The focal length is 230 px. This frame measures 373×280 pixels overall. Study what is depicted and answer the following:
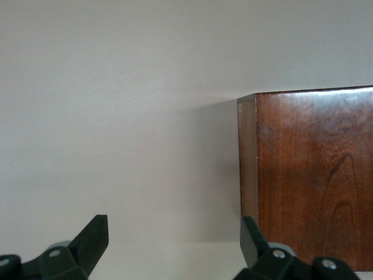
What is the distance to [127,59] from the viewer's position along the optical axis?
1.964 ft

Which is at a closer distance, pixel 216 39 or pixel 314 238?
pixel 314 238

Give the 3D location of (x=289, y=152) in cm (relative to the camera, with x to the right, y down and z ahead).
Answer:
(17.8, 1.8, 39.7)

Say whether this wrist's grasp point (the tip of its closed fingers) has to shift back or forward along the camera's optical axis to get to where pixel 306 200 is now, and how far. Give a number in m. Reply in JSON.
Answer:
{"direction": "forward", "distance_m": 0.243}

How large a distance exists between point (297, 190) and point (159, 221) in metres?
0.41

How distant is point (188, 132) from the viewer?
2.021ft

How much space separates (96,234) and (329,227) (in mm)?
432

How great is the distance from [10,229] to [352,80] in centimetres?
106.0

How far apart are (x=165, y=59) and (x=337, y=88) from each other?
1.309 feet

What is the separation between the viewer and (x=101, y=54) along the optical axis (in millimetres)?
601

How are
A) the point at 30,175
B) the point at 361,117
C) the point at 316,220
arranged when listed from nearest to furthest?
the point at 361,117 → the point at 316,220 → the point at 30,175

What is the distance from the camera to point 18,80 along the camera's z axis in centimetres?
62.3

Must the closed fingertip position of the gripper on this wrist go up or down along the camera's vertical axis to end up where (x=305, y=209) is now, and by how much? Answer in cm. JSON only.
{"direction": "down", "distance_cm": 6.0}

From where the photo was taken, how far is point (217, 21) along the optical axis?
0.57 meters

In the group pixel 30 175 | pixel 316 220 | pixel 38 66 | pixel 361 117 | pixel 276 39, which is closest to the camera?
pixel 361 117

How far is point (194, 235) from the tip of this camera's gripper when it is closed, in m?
0.54

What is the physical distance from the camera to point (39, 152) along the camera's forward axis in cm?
64.9

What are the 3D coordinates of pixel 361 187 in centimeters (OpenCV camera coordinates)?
(30.7, 8.1, 39.9)

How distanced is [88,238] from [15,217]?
29.72 inches

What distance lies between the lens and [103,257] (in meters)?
0.68

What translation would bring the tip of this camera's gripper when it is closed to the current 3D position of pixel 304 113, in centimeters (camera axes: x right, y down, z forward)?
(20.9, -11.2, 22.3)

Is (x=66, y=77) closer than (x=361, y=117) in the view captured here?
No

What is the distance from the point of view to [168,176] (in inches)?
25.07

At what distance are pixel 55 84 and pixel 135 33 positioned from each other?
0.27 meters

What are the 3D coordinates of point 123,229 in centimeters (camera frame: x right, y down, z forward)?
(-19.1, 25.6, 66.7)

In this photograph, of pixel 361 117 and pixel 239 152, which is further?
pixel 239 152

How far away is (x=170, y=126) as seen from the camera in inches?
24.29
